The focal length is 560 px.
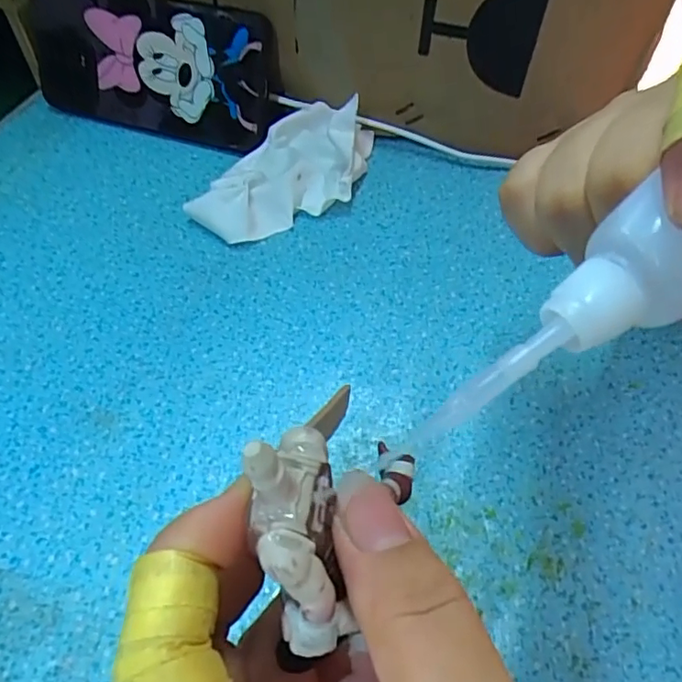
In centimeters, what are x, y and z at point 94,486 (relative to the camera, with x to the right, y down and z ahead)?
(-9.3, 5.5, 21.1)

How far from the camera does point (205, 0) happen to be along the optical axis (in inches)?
12.15

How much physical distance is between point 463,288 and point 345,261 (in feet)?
0.200

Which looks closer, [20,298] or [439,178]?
[20,298]

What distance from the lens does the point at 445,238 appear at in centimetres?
29.6

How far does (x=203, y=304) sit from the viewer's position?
267mm

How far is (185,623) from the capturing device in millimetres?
99

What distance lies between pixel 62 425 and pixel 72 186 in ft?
0.521

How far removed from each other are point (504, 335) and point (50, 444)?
0.651 feet

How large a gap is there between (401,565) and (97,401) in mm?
170

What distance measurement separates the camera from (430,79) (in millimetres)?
300

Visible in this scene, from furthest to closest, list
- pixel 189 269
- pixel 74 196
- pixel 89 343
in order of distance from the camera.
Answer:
pixel 74 196, pixel 189 269, pixel 89 343

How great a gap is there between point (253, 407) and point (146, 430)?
0.043 meters

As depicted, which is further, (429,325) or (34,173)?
(34,173)

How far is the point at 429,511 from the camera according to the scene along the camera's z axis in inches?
8.13

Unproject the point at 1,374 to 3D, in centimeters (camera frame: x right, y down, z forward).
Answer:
(-14.6, 1.4, 24.1)

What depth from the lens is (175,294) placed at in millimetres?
270

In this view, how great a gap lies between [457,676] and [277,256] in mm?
224

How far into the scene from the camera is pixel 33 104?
37.3cm

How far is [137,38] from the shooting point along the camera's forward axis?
0.323 metres

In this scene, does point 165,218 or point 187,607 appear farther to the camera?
point 165,218

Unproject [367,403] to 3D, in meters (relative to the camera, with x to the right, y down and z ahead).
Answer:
(0.011, 0.026, 0.234)

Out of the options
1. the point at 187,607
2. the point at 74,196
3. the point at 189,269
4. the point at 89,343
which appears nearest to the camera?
the point at 187,607
